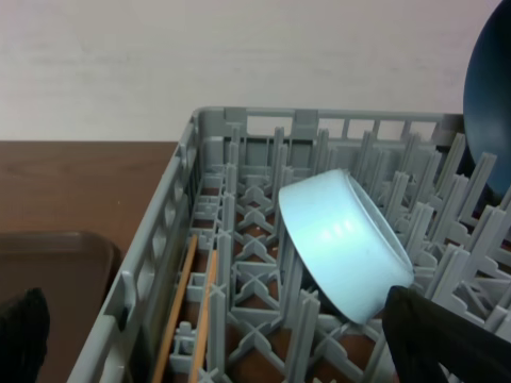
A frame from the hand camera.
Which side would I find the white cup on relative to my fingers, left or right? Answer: Right.
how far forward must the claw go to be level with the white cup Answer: About 0.116 m.
